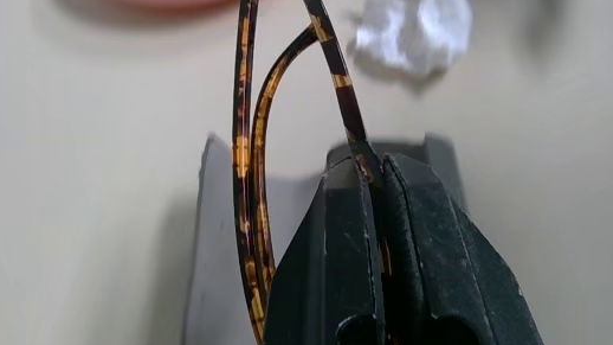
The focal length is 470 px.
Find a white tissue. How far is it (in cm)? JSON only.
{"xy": [417, 38], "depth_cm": 25.4}
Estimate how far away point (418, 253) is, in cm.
6.4
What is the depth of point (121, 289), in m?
0.199
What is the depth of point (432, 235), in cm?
6.7
